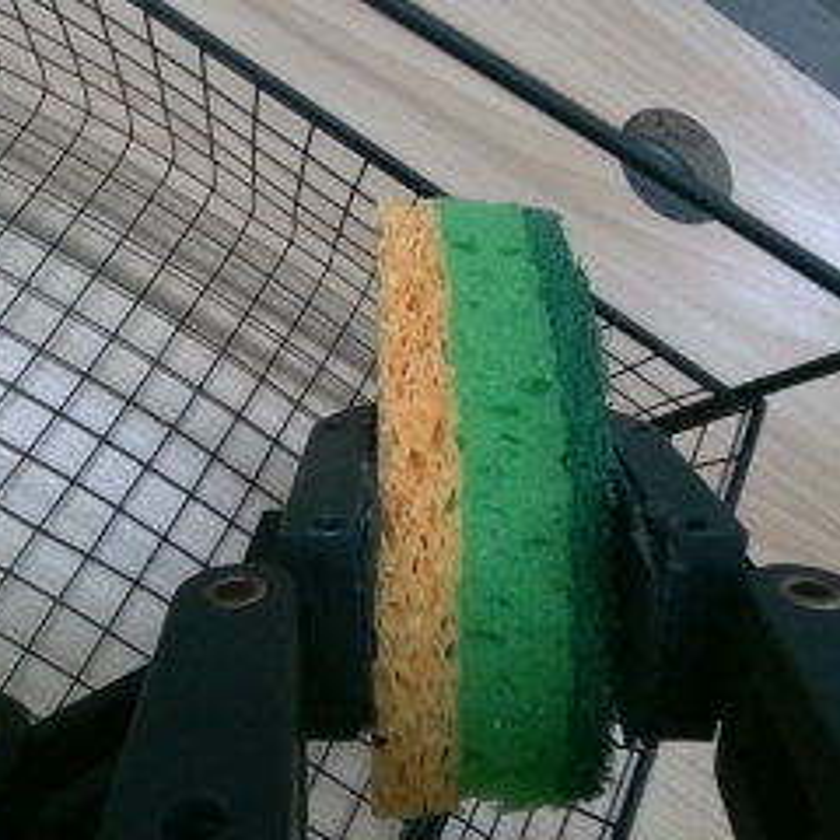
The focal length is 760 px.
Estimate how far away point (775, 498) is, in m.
0.26
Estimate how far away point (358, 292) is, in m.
0.23
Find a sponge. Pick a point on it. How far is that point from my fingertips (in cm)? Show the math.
Where the fingertips would meet: pixel (475, 463), depth ≈ 11.2 cm
Sponge: pixel (495, 432), depth ≈ 8.2 cm
Forward = object depth - fingertip depth = 8.2 - 11.2 = -3.0 cm
Right of the fingertips ≈ 0.0 cm
Down from the fingertips ≈ -0.5 cm
Total distance = √(forward² + right² + down²) = √((-3.0)² + 0.0² + (-0.5)²) = 3.0 cm
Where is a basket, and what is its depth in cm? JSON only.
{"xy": [26, 306], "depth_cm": 20.0}
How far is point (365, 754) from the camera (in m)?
0.20
